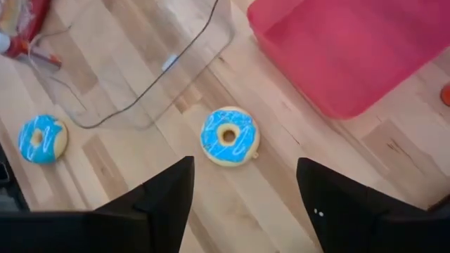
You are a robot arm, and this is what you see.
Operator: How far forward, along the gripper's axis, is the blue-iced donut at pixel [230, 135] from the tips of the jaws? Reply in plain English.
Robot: Approximately 7.6 inches.
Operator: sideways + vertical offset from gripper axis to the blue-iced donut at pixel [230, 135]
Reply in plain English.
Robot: Move 0.2 inches to the left and 2.6 inches down.
